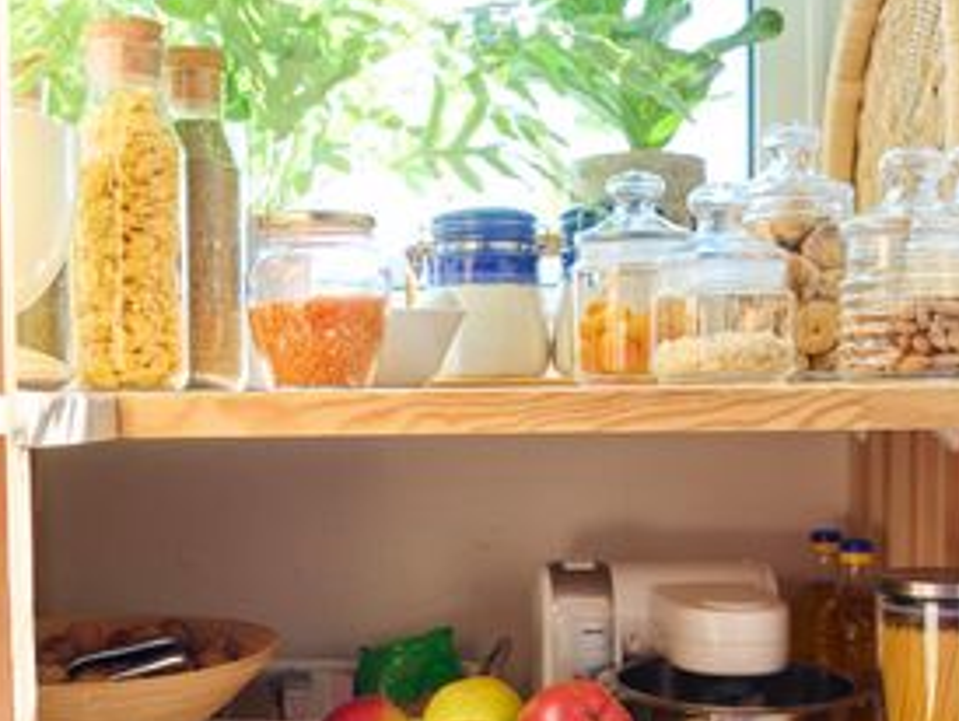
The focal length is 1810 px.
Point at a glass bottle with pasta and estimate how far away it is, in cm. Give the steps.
Location: (127, 218)
Edge pixels: (124, 19), (131, 386)
Span in the image = √((131 - 124)² + (386 - 19)²) = 367 px
Real span ≈ 26.2 cm
Depth = focal length × real span / span in the image = 1810 × 26.2 / 367 = 129.2 cm
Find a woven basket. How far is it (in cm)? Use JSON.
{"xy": [915, 40], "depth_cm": 154.1}
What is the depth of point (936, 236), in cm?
130.5
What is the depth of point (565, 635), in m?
1.52
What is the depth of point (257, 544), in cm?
175.2
